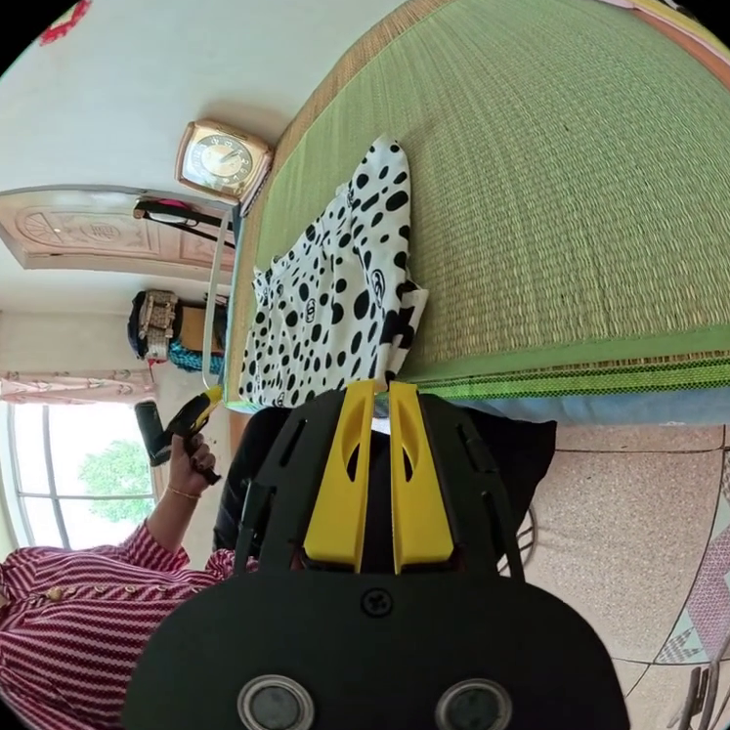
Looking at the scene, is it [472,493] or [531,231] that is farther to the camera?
[531,231]

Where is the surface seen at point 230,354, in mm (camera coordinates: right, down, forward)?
(-556, -52, 1071)

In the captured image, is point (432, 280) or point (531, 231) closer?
point (531, 231)

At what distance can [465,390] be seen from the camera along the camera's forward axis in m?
0.220

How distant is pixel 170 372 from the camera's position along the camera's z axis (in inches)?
106.78

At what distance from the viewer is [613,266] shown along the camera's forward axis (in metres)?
0.132

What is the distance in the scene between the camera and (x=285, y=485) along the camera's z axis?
73 mm

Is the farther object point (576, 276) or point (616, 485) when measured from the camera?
point (616, 485)

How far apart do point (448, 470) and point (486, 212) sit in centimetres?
24.0

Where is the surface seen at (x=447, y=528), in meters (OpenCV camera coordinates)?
(0.021, 0.041, 0.060)

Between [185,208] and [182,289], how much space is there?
1.211 m

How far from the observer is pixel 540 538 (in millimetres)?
615

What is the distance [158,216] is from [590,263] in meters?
1.777

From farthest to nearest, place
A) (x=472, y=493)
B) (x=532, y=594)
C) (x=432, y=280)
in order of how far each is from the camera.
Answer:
(x=432, y=280) → (x=472, y=493) → (x=532, y=594)

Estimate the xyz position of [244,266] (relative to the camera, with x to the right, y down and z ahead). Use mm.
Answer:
(-487, -404, 1036)

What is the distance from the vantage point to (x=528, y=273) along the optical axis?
18.4 cm

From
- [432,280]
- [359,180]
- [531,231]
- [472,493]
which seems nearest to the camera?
[472,493]

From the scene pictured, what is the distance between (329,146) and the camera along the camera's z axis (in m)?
0.530

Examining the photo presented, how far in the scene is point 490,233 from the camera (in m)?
0.215

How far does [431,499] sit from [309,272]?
469 millimetres

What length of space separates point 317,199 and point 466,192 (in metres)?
0.412

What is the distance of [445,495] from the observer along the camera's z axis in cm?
6.9

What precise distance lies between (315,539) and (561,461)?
0.819m
